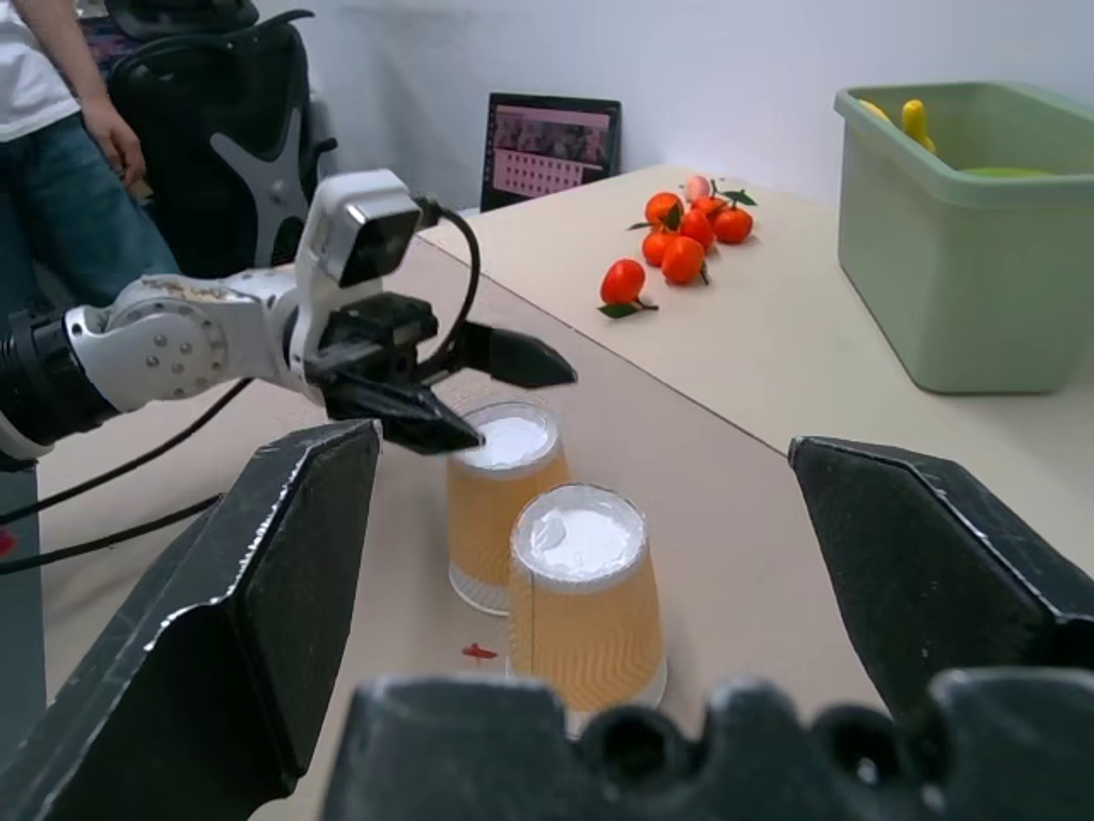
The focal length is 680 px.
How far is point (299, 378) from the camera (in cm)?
33.4
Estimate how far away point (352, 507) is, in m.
0.088
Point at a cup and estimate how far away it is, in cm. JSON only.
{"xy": [496, 478], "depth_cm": 29.5}
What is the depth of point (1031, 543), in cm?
6.4
